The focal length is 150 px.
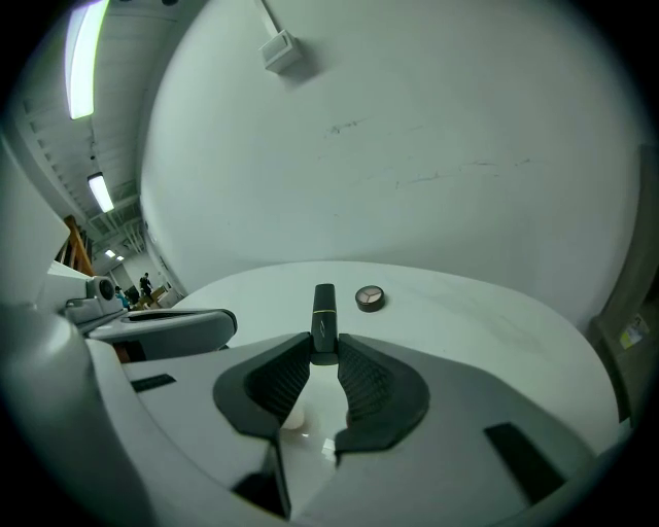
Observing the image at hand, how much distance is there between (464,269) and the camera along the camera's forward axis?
310 millimetres

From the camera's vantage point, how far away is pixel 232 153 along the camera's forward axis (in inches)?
17.01

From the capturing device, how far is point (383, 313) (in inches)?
9.26

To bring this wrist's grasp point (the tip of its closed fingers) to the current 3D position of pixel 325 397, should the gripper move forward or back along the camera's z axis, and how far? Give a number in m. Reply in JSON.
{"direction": "forward", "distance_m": 0.040}

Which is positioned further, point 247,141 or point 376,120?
point 247,141

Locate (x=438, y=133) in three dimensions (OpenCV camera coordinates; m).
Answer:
(0.216, -0.244, 0.214)

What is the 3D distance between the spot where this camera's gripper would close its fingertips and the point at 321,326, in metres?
0.01

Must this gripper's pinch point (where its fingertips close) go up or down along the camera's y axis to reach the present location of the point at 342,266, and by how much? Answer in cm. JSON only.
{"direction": "up", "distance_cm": 3.3}

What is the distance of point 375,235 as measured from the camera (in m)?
0.38

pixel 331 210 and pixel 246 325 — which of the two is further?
pixel 331 210

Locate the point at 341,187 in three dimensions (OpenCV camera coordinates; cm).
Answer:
(3.4, -17.2, 35.6)

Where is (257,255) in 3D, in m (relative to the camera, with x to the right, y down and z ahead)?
(-0.295, -0.012, 0.630)

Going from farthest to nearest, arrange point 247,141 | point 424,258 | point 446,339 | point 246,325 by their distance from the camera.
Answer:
point 247,141 > point 424,258 > point 246,325 > point 446,339

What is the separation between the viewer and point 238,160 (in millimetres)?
435

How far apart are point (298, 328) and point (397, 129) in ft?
1.42

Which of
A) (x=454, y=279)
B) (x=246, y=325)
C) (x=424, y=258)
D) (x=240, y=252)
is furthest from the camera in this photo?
(x=240, y=252)

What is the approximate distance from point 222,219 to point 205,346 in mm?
715

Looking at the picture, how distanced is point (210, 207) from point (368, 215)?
2.404 feet

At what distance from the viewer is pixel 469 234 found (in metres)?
0.28

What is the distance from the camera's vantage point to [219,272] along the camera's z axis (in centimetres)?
92.2

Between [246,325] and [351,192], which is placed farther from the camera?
[351,192]

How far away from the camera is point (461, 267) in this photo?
31.3 centimetres

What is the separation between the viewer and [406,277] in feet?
0.96

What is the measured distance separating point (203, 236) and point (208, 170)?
451mm

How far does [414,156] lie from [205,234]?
40.98 inches

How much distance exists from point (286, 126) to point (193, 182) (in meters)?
0.66

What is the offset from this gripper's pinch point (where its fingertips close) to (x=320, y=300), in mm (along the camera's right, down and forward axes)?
(1, -16, 28)
